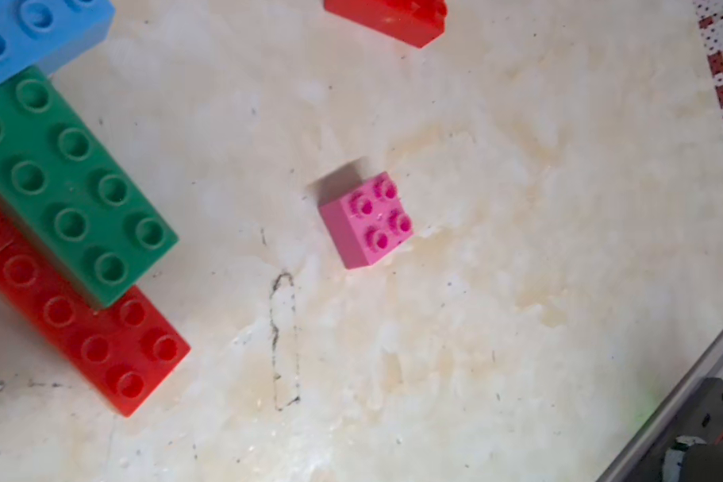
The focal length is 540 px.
versus the blue brick located at (x=13, y=7), is the small pink studded square brick located at (x=367, y=222) farther or closer in camera depth?
Answer: farther
To reach the green brick located at (x=18, y=136), which way would the small pink studded square brick located at (x=367, y=222) need to slide across the image, right or left?
Answer: left
Can you confirm whether the small pink studded square brick located at (x=367, y=222) is wider than 6 cm?
Answer: no
Along the camera's axes, how far is it from the blue brick located at (x=13, y=7) to the green brick located at (x=18, y=136) in each of left/right, up/down and forward/back? Report lengths in cm.
Answer: right: 0.3 cm, down: 3.6 cm, back: 0.3 cm
If the green brick located at (x=18, y=136) were slid to the small pink studded square brick located at (x=367, y=222), which way would it move in the image, down or up?
Answer: down
